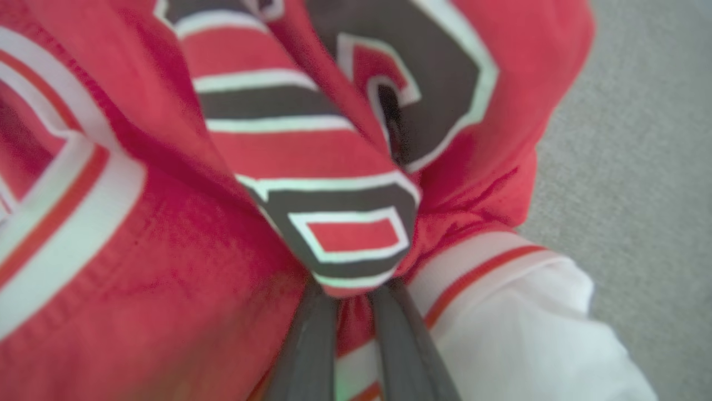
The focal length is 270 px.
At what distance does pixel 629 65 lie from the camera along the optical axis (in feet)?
0.36

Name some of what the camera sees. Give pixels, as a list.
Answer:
- garment bearing black-and-white block lettering (344, 223)

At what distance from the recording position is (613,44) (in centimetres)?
11.2
